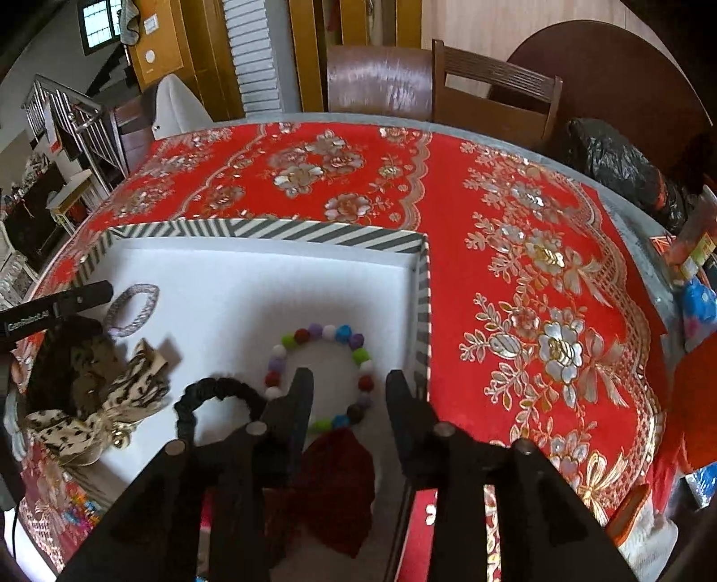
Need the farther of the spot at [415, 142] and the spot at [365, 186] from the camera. the spot at [415, 142]
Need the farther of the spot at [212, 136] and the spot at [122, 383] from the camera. the spot at [212, 136]
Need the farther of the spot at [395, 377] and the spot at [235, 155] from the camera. the spot at [235, 155]
